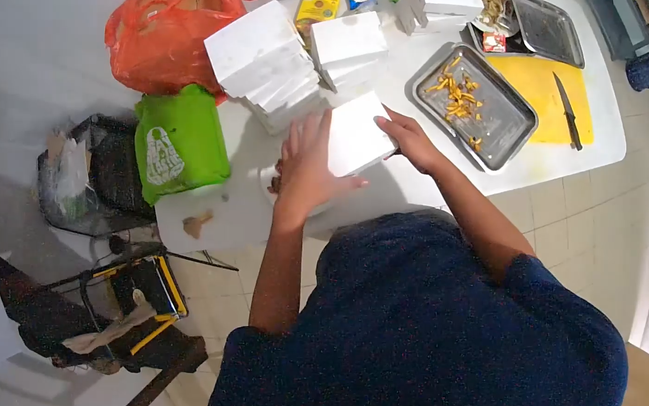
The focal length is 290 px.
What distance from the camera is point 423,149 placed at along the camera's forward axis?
47.1 cm

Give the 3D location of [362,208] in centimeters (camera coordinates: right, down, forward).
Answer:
(9.9, 1.4, 74.2)

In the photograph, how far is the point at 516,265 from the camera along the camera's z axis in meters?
0.323

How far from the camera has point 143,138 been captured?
0.673 m

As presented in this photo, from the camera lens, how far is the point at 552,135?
689 mm

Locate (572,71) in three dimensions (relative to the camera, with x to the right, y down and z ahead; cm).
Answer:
(89.3, -48.0, 65.4)

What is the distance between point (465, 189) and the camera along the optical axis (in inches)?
17.17

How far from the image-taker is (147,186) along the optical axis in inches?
27.45

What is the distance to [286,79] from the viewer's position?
595 millimetres

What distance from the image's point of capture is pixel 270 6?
44.2 centimetres

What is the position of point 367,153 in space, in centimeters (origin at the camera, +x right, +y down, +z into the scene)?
(7.6, -8.7, 49.3)

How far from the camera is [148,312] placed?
3.787 ft

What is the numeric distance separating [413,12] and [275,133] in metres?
0.523

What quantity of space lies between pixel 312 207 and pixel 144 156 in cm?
55.4

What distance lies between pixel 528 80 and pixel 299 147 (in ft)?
2.613
